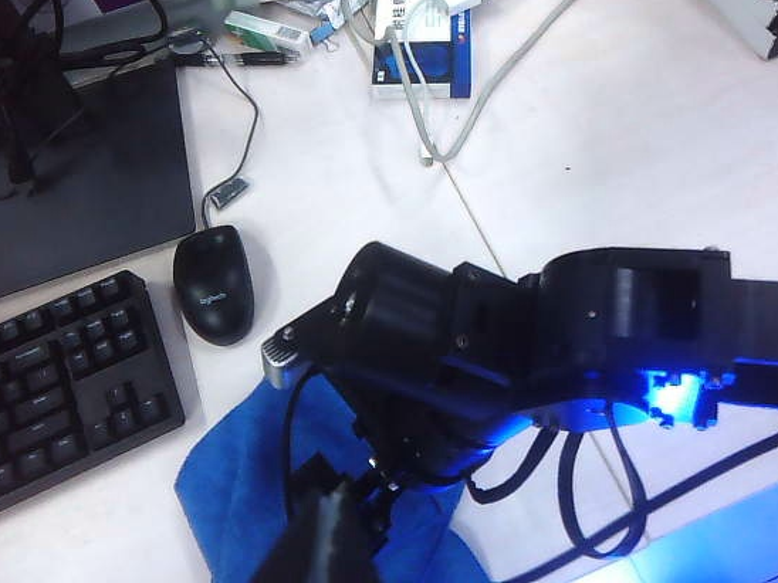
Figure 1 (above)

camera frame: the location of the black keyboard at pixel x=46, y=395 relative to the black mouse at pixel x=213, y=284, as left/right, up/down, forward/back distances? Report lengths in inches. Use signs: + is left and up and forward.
[4.6, -3.2, -1.3]
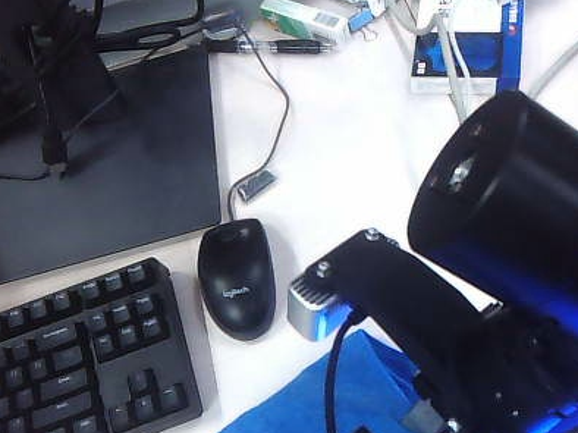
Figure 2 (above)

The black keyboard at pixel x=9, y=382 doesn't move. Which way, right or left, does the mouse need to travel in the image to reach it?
left
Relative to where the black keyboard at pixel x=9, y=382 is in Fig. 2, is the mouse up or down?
up
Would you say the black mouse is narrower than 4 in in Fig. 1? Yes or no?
yes
